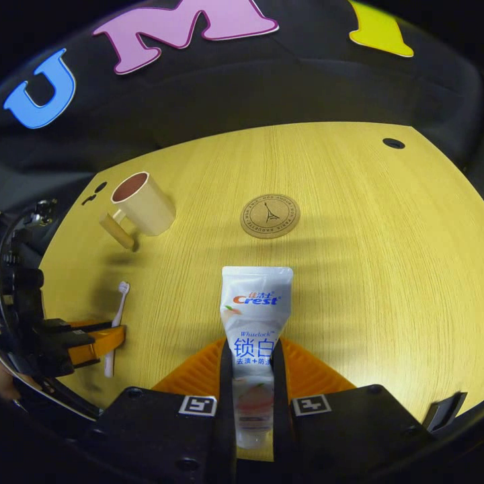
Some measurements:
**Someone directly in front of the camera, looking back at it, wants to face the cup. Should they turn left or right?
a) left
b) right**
b) right

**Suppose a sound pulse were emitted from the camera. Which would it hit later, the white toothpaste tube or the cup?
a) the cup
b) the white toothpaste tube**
a) the cup

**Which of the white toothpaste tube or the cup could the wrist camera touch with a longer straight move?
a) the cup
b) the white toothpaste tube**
a) the cup

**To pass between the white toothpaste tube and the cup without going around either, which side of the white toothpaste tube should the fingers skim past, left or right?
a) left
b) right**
a) left

